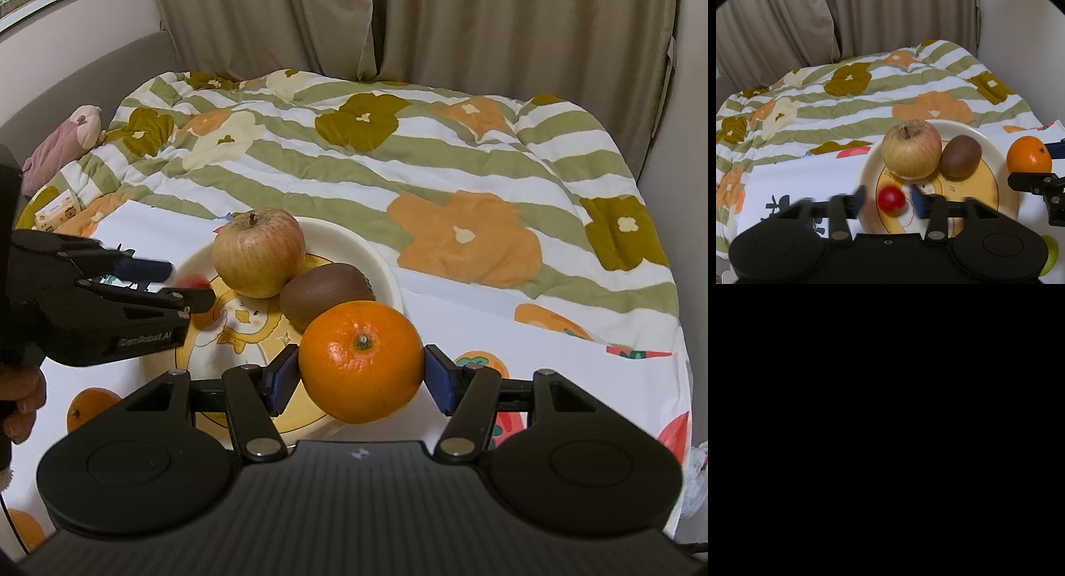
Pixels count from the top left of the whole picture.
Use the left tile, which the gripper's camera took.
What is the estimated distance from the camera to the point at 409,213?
0.583 m

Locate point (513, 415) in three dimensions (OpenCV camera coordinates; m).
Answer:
(0.103, 0.095, 0.187)

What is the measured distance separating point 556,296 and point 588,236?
18.0 centimetres

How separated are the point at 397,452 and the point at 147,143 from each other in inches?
46.76

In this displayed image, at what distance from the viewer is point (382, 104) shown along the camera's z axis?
0.800 metres

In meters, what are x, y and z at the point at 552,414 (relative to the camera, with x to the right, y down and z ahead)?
(0.046, 0.033, 0.063)

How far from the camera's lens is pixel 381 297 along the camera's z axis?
232 millimetres

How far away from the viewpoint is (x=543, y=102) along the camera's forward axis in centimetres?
76.1

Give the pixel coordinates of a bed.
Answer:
(442,146)

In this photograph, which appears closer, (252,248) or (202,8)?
(252,248)

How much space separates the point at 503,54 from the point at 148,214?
111.9 cm

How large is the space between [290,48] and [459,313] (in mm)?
1277

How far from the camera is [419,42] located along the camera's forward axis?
0.937 metres

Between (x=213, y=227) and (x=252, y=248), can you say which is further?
(x=213, y=227)

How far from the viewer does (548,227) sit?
20.42 inches

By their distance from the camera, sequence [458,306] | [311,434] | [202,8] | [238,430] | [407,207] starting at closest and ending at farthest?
[238,430] → [311,434] → [458,306] → [407,207] → [202,8]

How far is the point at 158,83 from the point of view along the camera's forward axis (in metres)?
1.006

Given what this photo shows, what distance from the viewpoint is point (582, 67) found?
2.473ft
